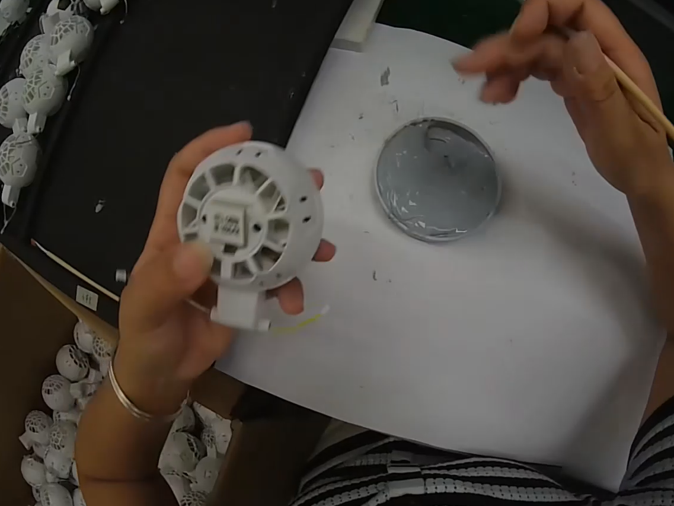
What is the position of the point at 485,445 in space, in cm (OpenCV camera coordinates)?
(11.8, 16.1, 25.3)

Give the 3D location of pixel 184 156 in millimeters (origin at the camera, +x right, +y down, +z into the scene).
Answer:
(-70, -43, 151)

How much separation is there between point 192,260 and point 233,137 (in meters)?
0.056

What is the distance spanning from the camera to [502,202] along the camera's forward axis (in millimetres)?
272

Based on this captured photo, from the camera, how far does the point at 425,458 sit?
0.304m

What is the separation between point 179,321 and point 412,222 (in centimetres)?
17.9

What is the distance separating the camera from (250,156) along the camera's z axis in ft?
0.445

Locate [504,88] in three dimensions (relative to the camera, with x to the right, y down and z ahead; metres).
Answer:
(0.078, -0.078, 0.146)

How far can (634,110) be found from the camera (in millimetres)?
105

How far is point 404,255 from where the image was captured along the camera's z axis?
0.921 ft

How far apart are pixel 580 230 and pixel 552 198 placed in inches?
1.49

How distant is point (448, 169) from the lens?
0.273m

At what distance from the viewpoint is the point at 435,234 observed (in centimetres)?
26.6

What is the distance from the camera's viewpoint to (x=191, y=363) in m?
0.183

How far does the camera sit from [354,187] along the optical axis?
29.2 cm
